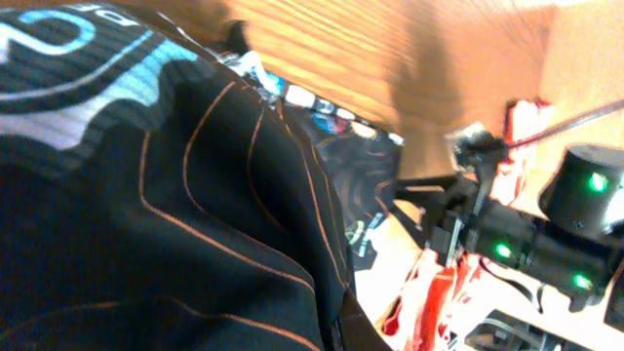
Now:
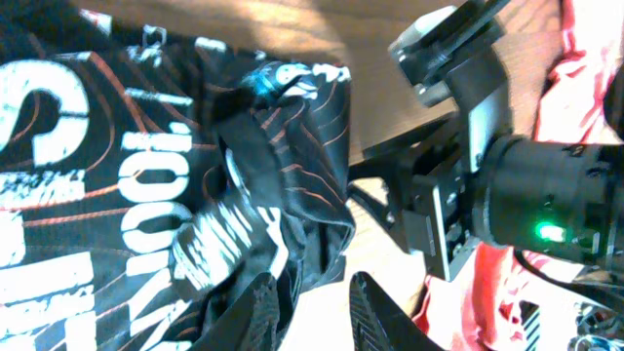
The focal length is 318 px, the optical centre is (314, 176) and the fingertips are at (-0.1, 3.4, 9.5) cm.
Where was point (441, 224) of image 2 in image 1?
[454, 238]
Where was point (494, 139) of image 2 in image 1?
[486, 200]
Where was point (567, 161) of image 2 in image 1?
[519, 220]
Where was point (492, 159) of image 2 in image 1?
[485, 210]
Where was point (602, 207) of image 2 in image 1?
[529, 244]
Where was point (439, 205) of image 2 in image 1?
[456, 228]
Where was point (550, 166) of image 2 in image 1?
[511, 220]
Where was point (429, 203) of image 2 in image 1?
[451, 225]
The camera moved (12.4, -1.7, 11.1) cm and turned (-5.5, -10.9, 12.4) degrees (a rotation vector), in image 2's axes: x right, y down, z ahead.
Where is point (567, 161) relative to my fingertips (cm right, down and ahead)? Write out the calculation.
In image 1: (519, 220)
Lens distortion: too large to triangulate
Estimated depth ≈ 13.4 cm
Right of the camera ≈ 10.9 cm
Down from the camera ≈ -0.6 cm
Offset = (right, down, depth) − fingertips = (10.9, -0.6, 13.4) − (-0.1, 3.4, 9.5) = (11.0, -4.0, 3.9) cm
Between the fingers? no
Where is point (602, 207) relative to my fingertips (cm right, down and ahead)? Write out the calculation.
In image 1: (529, 244)
Lens distortion: too large to triangulate
Estimated depth ≈ 12.2 cm
Right of the camera ≈ 11.2 cm
Down from the camera ≈ 1.2 cm
Offset = (right, down, depth) − fingertips = (11.2, 1.2, 12.2) − (-0.1, 3.4, 9.5) = (11.3, -2.2, 2.7) cm
Between the fingers? no
